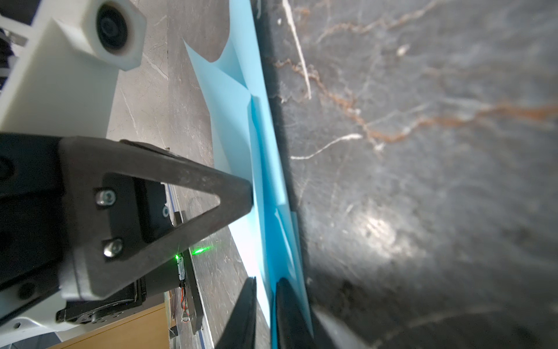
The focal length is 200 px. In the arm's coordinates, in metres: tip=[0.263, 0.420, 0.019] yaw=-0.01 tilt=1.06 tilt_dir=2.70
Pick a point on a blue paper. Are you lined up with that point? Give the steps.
Blue paper: at (264, 233)
Spot straight below the gripper: (264, 286)
Offset right in the image ≈ -0.003 m
Offset up in the image ≈ 0.023 m
Image right, in the arm's axes = (cos(yaw), sin(yaw)) = (cos(-0.01), sin(-0.01)) = (1.000, -0.010)
Image up, in the arm's axes = (-sin(yaw), cos(yaw)) = (0.010, 1.000)
Move = offset right · image right + offset up · image up = -0.003 · (1.000, -0.010) + 0.023 · (0.010, 1.000) = (-0.003, 0.023) m
New position = tip + move = (0.263, 0.420) + (-0.003, 0.023) = (0.260, 0.443) m
Length of the move = √((-0.003)² + 0.023²) = 0.023 m
Lined up (within 0.02 m)? 0.023 ≥ 0.02, so no
